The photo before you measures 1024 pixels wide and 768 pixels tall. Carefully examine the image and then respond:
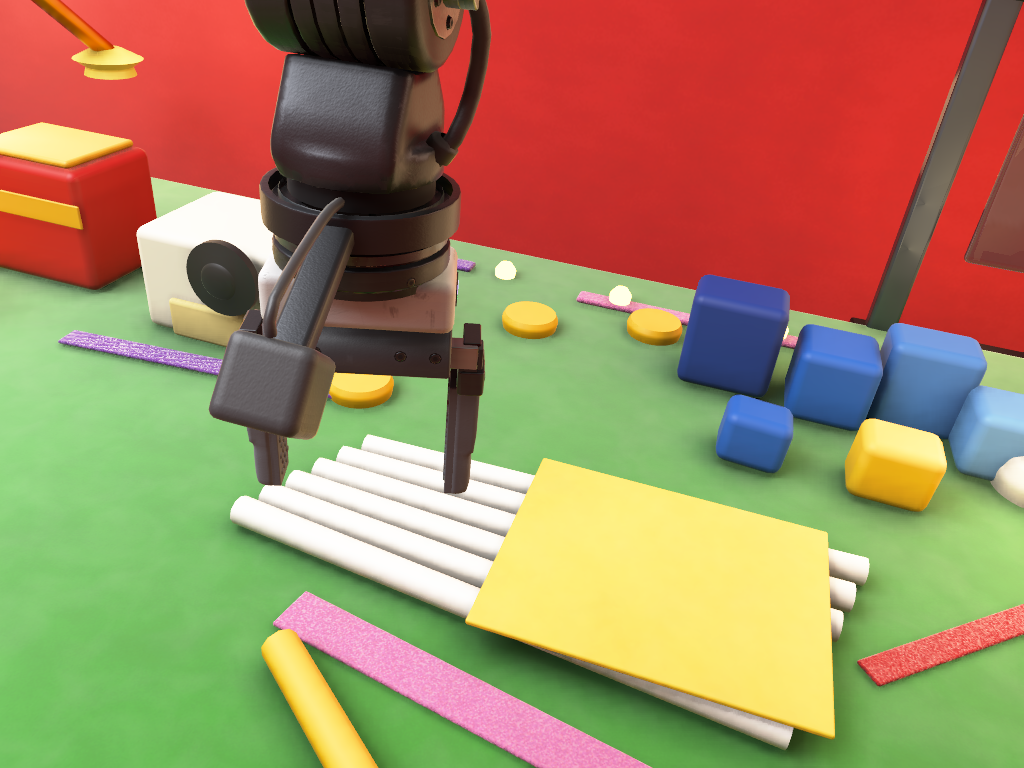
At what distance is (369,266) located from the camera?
0.267 metres

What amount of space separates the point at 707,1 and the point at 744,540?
3.175 feet

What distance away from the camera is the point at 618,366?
1.005m

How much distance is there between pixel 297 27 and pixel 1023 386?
3.633ft

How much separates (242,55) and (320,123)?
1.532 m

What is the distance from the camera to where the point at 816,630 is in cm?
62.2

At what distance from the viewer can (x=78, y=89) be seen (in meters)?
1.745

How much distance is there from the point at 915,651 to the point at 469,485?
399 mm

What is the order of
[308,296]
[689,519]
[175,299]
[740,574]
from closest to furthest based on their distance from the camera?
[308,296]
[740,574]
[689,519]
[175,299]

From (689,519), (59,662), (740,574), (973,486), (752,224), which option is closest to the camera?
(59,662)

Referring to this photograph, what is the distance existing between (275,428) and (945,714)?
0.608m

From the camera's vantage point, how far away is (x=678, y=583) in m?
0.652

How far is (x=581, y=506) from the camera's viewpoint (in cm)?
72.3

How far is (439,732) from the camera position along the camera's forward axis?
55.4 centimetres

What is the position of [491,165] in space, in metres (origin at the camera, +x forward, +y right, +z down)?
(1.542, -0.040, -0.423)

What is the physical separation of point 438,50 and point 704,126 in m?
1.244

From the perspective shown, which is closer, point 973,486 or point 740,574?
point 740,574

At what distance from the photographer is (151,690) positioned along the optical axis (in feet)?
1.844

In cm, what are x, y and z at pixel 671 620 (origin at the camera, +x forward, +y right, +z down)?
(61.8, 12.4, 18.3)

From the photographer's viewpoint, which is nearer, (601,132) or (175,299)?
(175,299)

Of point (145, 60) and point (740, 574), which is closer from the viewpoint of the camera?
point (740, 574)

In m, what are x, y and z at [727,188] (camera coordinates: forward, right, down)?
(1.428, 0.386, -0.350)

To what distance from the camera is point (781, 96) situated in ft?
4.358
